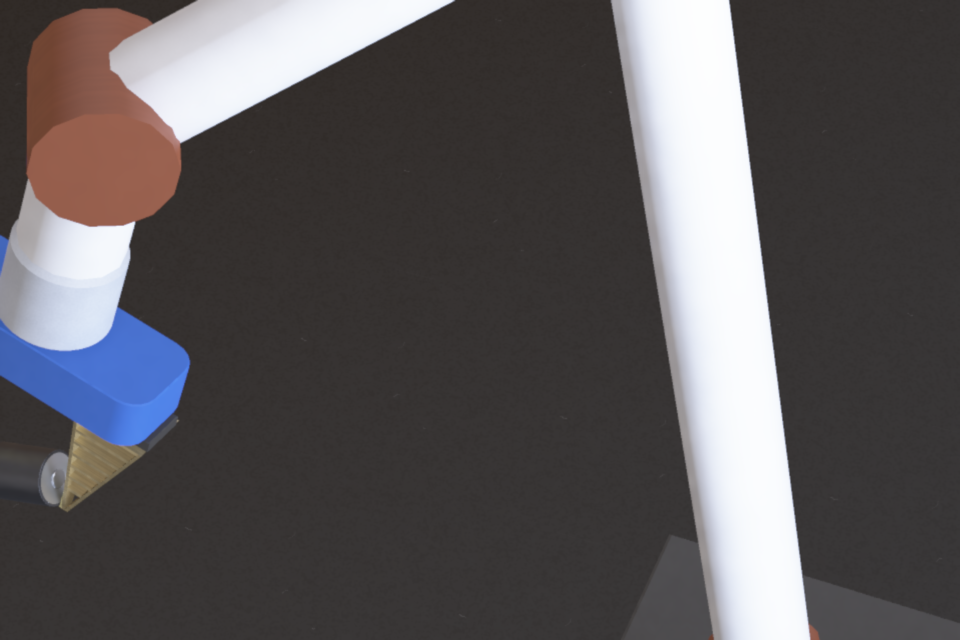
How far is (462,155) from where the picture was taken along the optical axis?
3.26 m

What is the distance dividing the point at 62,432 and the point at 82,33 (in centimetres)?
167.7

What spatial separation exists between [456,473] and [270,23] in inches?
66.62

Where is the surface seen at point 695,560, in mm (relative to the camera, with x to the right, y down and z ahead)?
(124, 139, 1857)

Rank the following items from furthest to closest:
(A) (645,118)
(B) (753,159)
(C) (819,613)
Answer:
(B) (753,159), (C) (819,613), (A) (645,118)

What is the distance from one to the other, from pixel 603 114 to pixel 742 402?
1889 mm

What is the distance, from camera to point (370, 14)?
1267 millimetres

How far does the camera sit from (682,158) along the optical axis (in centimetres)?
133.7

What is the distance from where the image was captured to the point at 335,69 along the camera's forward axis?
3.35 metres

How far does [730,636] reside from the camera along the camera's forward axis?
1.57 meters

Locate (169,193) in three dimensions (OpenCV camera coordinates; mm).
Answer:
(-127, -52, 1311)

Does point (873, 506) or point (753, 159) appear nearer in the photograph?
point (873, 506)

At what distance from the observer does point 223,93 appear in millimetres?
1289

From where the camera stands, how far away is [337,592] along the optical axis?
2836mm

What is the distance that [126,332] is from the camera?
1.40m

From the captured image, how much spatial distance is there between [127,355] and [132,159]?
0.12 meters

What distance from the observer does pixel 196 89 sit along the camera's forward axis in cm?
128.8

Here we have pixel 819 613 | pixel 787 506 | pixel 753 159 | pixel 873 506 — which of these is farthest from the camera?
pixel 753 159

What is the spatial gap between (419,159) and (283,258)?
201 mm

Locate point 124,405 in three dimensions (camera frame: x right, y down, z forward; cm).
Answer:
(-15.1, 3.6, 136.9)

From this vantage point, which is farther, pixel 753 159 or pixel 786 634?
pixel 753 159

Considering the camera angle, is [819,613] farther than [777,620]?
Yes

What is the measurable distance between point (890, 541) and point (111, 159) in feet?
5.62
